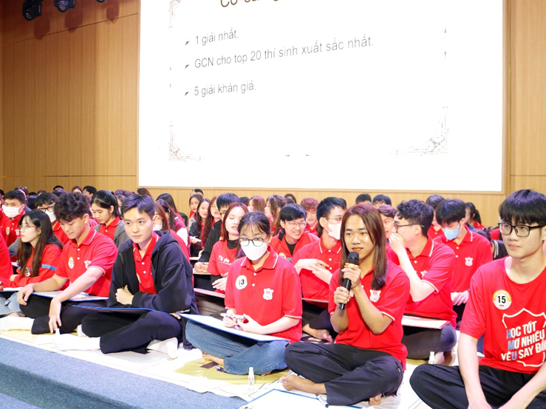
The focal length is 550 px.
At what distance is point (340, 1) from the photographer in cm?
724

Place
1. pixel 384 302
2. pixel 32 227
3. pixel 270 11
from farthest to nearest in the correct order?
pixel 270 11, pixel 32 227, pixel 384 302

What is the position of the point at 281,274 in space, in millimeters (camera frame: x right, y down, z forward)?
(48, 365, 2888)

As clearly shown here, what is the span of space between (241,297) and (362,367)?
83cm

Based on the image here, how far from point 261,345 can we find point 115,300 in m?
1.13

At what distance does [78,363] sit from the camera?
3.06 meters

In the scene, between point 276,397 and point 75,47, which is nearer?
point 276,397

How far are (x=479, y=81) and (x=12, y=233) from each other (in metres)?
5.34

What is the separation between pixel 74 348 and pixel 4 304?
1012 millimetres

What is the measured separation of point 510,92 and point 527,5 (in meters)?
1.00

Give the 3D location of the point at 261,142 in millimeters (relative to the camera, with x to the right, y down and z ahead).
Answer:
(-171, -919, 8110)

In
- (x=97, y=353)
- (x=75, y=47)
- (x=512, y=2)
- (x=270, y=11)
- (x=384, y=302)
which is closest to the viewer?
(x=384, y=302)

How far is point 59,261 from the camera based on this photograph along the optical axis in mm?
3894

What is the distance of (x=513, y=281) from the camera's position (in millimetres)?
2087

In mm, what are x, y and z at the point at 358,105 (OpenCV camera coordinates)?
(1115, -1281, 7104)

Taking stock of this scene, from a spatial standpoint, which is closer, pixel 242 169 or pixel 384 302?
pixel 384 302

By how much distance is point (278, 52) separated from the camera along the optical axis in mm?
7850

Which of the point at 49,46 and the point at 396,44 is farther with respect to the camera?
the point at 49,46

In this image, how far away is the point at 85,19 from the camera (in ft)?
35.6

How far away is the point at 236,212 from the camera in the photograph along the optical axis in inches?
153

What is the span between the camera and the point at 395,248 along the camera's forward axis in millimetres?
3049

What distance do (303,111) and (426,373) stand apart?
5.75 metres

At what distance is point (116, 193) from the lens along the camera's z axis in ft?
20.3
